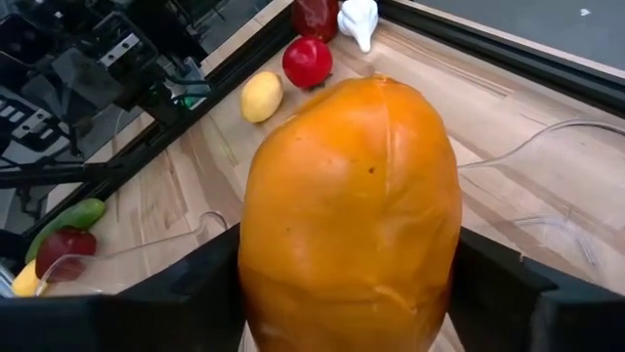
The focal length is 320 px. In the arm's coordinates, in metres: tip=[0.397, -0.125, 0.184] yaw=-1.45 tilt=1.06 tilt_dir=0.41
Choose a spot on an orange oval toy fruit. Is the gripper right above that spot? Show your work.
Orange oval toy fruit: pixel (350, 224)
Going straight down, the gripper lands at: (348, 232)
Offset right in the picture ≈ 0.014 m
Offset up in the picture ≈ -0.018 m (as if seen from straight overhead; perspective puts the point's pixel above the landing spot)
Picture right, in the arm's axes = (cos(yaw), sin(yaw)) = (cos(-1.45), sin(-1.45)) = (0.121, -0.993)
Picture up, in the arm's axes = (-sin(yaw), cos(yaw)) = (0.993, 0.121)
Move = offset right × picture right + offset up × picture up = 0.014 × (0.121, -0.993) + (-0.018) × (0.993, 0.121) = (-0.016, -0.016) m
Goal = tip + move = (0.397, -0.125) + (-0.016, -0.016) = (0.381, -0.141) m
Distance to move = √((-0.016)² + (-0.016)²) = 0.023 m
Lined up (within 0.02 m)? 0.023 ≥ 0.02, so no
